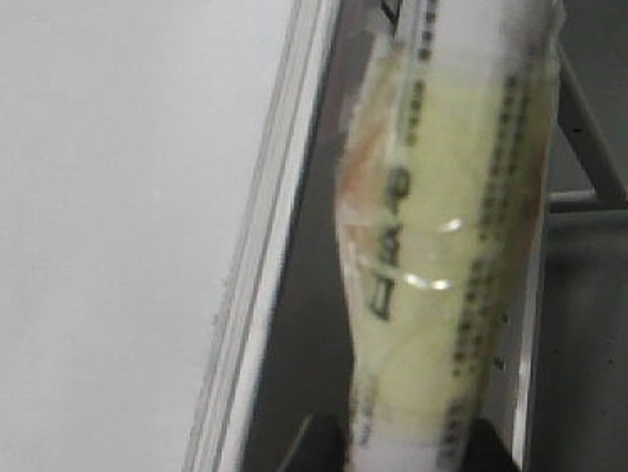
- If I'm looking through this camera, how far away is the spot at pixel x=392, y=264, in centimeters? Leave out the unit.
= 9
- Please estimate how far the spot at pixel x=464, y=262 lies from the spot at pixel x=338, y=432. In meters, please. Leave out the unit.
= 0.03
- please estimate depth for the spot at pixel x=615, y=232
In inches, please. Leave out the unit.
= 46
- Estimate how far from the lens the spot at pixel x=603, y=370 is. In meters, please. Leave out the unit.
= 1.10
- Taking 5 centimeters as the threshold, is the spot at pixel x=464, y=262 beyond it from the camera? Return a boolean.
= True
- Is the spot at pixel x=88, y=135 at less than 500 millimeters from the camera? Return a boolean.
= True
